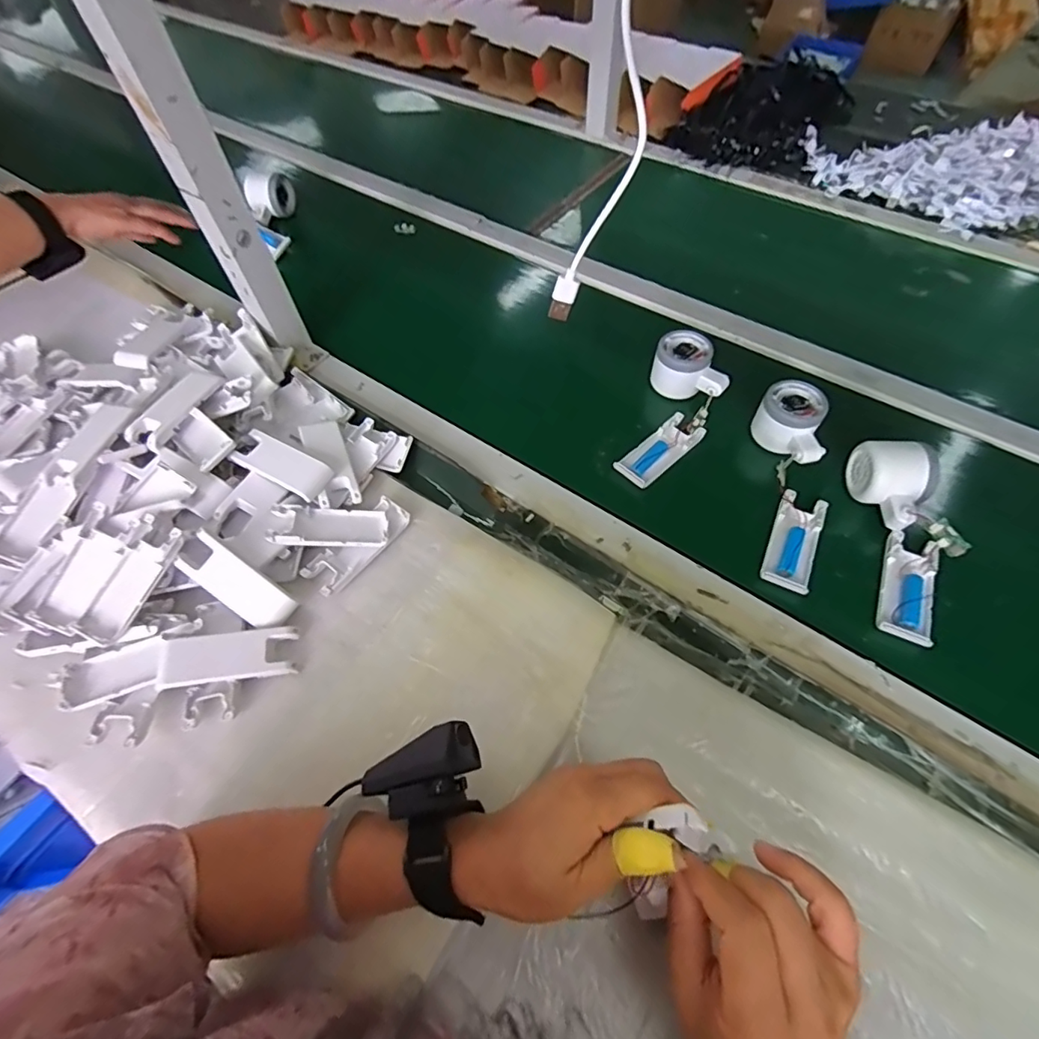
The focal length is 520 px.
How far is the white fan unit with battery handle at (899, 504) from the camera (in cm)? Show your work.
Endpoints: (886, 441), (931, 647)
Real span ≈ 18.7 cm
Span in pixels = √((931 - 886)² + (647 - 441)²) = 211 px
Depth = focal length × real span / span in pixels = 520 × 18.7 / 211 = 46.1 cm
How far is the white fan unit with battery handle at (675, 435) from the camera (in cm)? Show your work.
Endpoints: (700, 333), (642, 489)
Real span ≈ 18.0 cm
Span in pixels = √((700 - 642)² + (489 - 333)²) = 166 px
Depth = focal length × real span / span in pixels = 520 × 18.0 / 166 = 56.4 cm
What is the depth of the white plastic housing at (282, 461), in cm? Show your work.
Endpoints: (248, 436), (329, 480)
Real span ≈ 8.8 cm
Span in pixels = √((329 - 248)² + (480 - 436)²) = 92 px
Depth = focal length × real span / span in pixels = 520 × 8.8 / 92 = 49.7 cm
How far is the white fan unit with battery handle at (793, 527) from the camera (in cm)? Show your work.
Endpoints: (789, 380), (789, 591)
Real span ≈ 20.2 cm
Span in pixels = 591 - 380 = 211 px
Depth = focal length × real span / span in pixels = 520 × 20.2 / 211 = 49.8 cm
